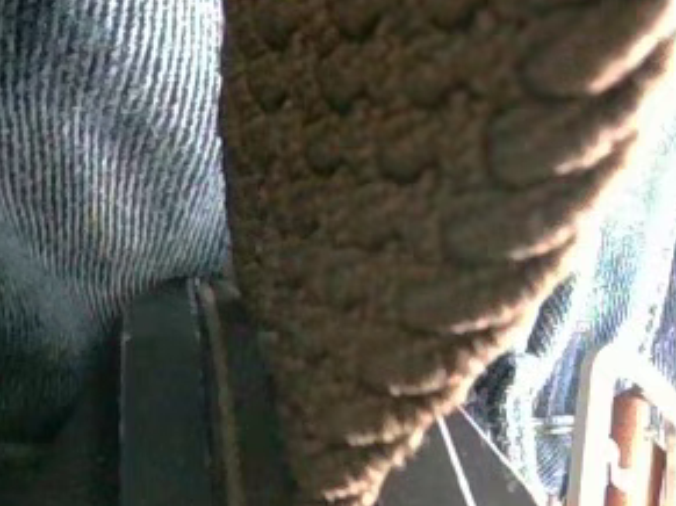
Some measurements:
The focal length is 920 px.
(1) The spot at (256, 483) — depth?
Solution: 6.2 cm, roughly.
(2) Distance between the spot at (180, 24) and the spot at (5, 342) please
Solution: About 3.3 cm apart.
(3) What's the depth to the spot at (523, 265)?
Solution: 5.5 cm or so.
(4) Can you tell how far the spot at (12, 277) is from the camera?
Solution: The spot at (12, 277) sits about 7.7 cm away.
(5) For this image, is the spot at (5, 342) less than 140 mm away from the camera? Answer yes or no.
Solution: yes
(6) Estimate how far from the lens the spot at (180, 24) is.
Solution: It's roughly 8.3 cm from the lens.
